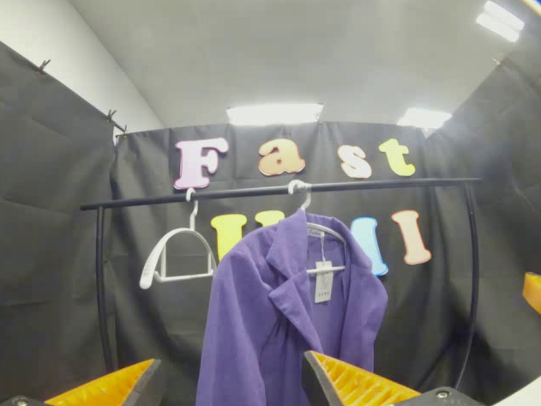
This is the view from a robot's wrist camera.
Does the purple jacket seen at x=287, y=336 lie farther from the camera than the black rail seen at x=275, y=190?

No.

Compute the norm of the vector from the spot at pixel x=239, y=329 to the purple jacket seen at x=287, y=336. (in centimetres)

11.5 cm.

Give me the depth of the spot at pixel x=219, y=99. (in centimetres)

296.4 cm.

